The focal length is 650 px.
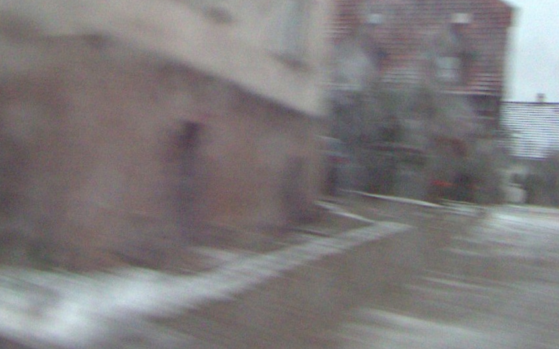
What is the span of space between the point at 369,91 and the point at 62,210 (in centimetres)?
1645

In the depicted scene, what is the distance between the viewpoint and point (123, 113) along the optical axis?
7.21 meters

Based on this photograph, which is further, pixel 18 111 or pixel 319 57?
pixel 319 57

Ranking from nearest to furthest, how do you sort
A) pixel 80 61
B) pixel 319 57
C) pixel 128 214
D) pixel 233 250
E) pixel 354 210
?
pixel 80 61 → pixel 128 214 → pixel 233 250 → pixel 319 57 → pixel 354 210

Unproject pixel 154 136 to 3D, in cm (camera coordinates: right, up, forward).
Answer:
(-154, 44, 784)

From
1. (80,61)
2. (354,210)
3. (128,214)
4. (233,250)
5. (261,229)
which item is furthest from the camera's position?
(354,210)

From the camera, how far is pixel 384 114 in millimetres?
21634

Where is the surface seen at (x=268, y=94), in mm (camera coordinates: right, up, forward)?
(-204, 1382, 11712)

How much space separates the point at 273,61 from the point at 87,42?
5380mm

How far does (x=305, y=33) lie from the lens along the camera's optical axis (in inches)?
541

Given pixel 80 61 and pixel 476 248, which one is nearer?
pixel 80 61

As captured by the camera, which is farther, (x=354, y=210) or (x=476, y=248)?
(x=354, y=210)

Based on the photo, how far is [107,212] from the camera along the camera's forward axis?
7.07 metres

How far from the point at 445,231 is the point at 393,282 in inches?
256

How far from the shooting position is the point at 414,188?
22280mm

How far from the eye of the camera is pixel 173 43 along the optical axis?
835 cm

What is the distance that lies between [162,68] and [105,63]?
48.6 inches

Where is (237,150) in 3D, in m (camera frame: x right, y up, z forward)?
(-0.68, 0.38, 10.34)

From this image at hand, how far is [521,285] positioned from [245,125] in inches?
177

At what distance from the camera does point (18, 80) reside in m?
7.07

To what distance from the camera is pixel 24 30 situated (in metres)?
7.21

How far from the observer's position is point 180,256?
822cm

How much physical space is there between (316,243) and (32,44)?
5.53 m
